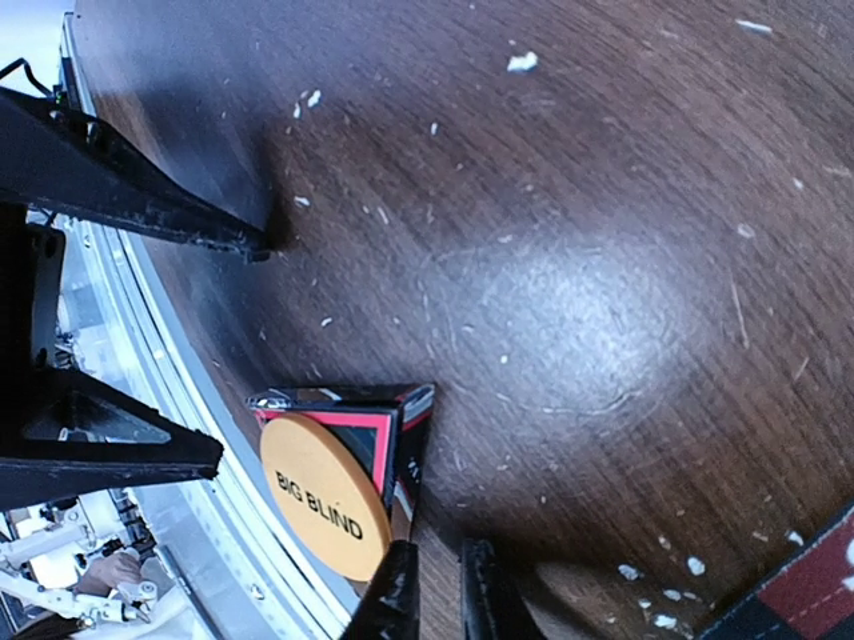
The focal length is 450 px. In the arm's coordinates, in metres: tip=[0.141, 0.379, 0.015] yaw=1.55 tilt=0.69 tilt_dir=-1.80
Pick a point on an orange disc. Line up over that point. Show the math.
Orange disc: pixel (327, 499)
Where the gripper would land: (455, 545)
Gap right in the image ~ -0.026 m
Gap up in the image ~ 0.009 m
Image right, in the arm's axes = (cos(yaw), sin(yaw)) = (cos(1.55), sin(1.55)) = (0.021, 1.000)
Image up, in the arm's axes = (-sin(yaw), cos(yaw)) = (-1.000, 0.021)
Move = gap right * image right + gap up * image up = -0.026 * (0.021, 1.000) + 0.009 * (-1.000, 0.021) = (-0.010, -0.026) m
New position = tip + move = (0.141, 0.379) + (-0.010, -0.026) = (0.131, 0.353) m
Distance to move = sqrt((-0.010)**2 + (-0.026)**2) = 0.028 m
Already lined up (within 0.02 m)? 0.028 >= 0.02, so no
